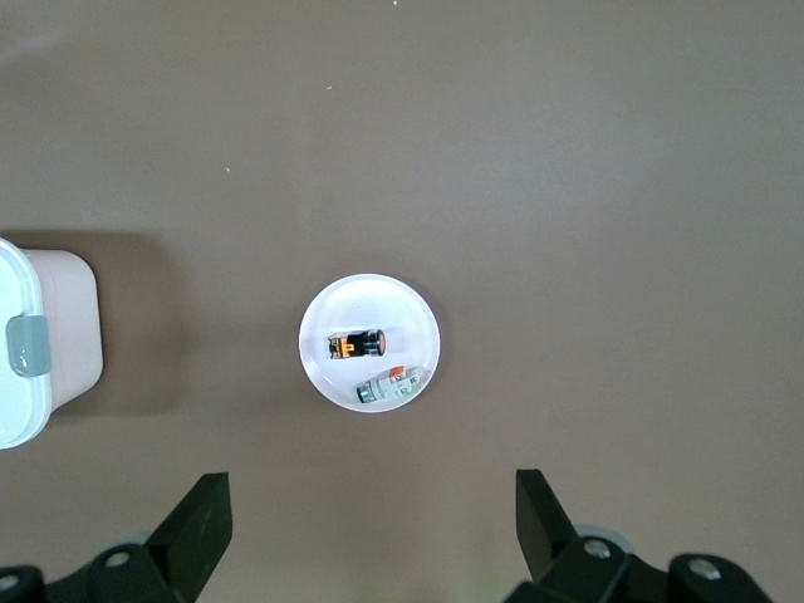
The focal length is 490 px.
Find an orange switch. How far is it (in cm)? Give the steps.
Location: (357, 346)
Edge pixels: (330, 346), (385, 342)
Span in the image = sqrt((385 - 330)**2 + (346 - 342)**2) = 55 px
Actual span ~ 7.1 cm
Depth = focal length * actual span / span in the image = 490 * 7.1 / 55 = 63.3 cm
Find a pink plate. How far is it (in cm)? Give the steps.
Location: (377, 300)
Edge pixels: (299, 343), (440, 343)
Span in the image = 440 - 299 = 141 px
Actual span ~ 18.5 cm
Depth = focal length * actual span / span in the image = 490 * 18.5 / 141 = 64.3 cm
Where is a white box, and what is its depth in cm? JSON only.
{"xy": [57, 302], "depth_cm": 56.2}
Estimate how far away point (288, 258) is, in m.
0.64
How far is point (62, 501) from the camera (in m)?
0.71
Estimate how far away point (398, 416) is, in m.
0.67
